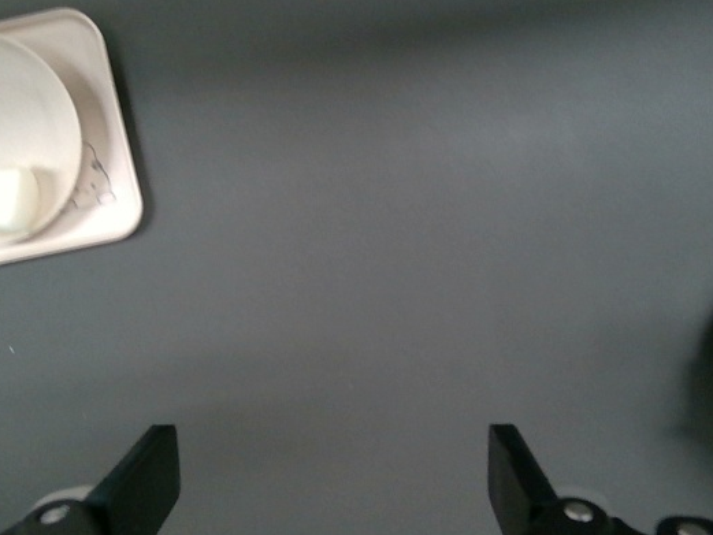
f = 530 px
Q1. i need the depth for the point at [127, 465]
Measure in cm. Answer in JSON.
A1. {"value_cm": 12.9}

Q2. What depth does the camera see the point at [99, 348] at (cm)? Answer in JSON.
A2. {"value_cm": 54.8}

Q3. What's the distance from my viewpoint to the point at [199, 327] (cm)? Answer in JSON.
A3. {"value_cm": 54.3}

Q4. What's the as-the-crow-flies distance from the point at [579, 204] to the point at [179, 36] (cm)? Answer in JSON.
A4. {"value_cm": 42.4}

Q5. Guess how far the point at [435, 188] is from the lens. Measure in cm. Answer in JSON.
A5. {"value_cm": 52.0}

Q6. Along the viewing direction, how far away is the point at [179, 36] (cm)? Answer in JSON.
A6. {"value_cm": 50.6}

